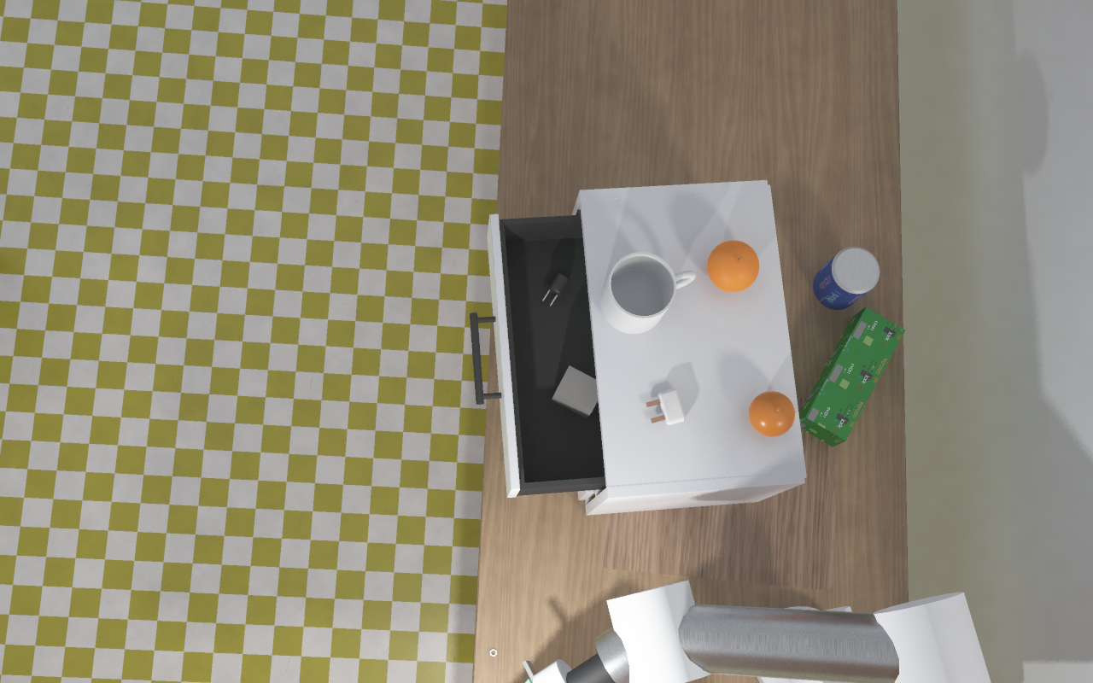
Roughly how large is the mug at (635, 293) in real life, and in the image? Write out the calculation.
True size ≈ 10.8 cm
Edges: (611, 323), (664, 260)
Size in pixels = √((664 − 611)² + (323 − 260)²) = 82 px
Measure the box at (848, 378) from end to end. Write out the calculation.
True size ≈ 21.1 cm
Edges: (816, 437), (883, 317)
Size in pixels = √((883 − 816)² + (437 − 317)²) = 137 px
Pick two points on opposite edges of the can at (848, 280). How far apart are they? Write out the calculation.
True size ≈ 7.0 cm
Edges: (830, 261), (862, 295)
Size in pixels = √((862 − 830)² + (295 − 261)²) = 47 px
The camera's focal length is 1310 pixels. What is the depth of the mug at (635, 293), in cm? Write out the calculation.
Distance from the camera = focal length × true size / size in pixels = 1310 × 10.8 / 82 = 172.5 cm
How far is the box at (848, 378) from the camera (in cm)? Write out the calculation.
Distance from the camera = focal length × true size / size in pixels = 1310 × 21.1 / 137 = 201.8 cm
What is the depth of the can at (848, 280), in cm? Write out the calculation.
Distance from the camera = focal length × true size / size in pixels = 1310 × 7.0 / 47 = 195.1 cm
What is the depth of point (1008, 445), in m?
2.011
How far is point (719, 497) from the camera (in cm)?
184.4
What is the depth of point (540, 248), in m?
1.900
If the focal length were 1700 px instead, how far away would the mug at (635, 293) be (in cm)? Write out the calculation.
Distance from the camera = focal length × true size / size in pixels = 1700 × 10.8 / 82 = 223.9 cm
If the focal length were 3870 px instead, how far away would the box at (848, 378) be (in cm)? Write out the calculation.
Distance from the camera = focal length × true size / size in pixels = 3870 × 21.1 / 137 = 596.0 cm
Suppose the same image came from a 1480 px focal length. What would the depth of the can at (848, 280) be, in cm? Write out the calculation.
Distance from the camera = focal length × true size / size in pixels = 1480 × 7.0 / 47 = 220.4 cm
